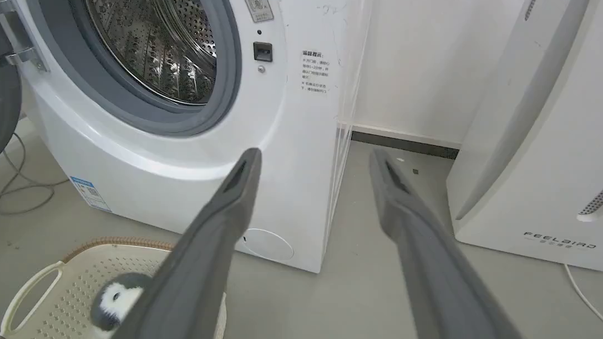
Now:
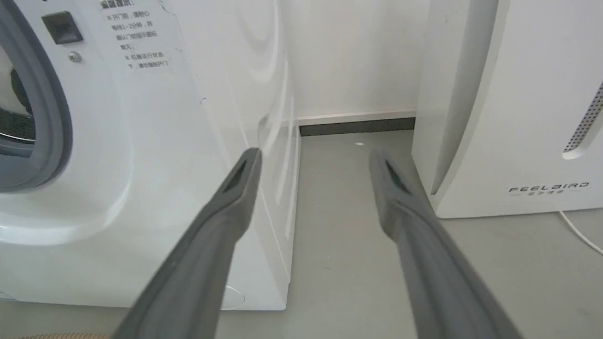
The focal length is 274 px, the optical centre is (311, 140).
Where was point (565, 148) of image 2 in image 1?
[581, 211]
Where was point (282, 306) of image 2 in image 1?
[317, 270]
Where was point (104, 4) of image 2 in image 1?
[304, 52]
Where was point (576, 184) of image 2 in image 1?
[584, 244]
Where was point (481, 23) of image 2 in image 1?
[537, 96]
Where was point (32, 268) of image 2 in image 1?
[145, 191]
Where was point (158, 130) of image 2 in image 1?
[298, 126]
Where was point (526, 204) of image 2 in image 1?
[537, 249]
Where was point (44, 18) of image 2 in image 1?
[254, 43]
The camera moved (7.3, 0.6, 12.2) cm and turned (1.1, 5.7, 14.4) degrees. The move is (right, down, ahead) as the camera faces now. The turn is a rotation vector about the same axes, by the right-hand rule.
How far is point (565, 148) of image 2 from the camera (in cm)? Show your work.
In image 1: (581, 211)
Lens distortion: too large to triangulate
Depth ~ 42.9 cm
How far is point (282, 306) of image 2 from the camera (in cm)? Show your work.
In image 1: (317, 270)
Lens distortion: small
Corrected for the turn = (317, 270) rotated by (-1.1, -5.7, -14.4) degrees = (323, 274)
Disparity in x = 323 - 282 = 41 px
Pixels from centre = 323 - 311 = 12 px
Depth = (focal length * move right - pixels from centre * move ahead) / disparity = (274 * 7.3 - 12 * 12.2) / 41 = (2000.2 - 146.4) / 41 = 1853.8 / 41 = 45.2 cm
